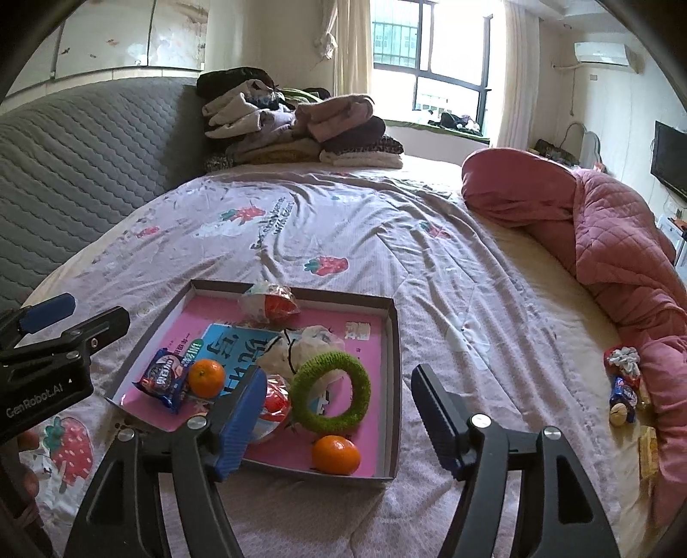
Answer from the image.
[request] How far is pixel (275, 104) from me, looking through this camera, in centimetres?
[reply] around 109.8 centimetres
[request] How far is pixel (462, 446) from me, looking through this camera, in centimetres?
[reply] around 6.6 centimetres
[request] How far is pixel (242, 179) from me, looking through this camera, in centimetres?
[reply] around 80.8 centimetres
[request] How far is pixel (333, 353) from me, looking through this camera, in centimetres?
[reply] around 22.3 centimetres
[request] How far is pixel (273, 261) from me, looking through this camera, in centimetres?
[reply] around 44.0 centimetres
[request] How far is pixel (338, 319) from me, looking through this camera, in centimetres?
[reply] around 34.1 centimetres
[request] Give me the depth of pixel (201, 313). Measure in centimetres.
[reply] around 34.1 centimetres
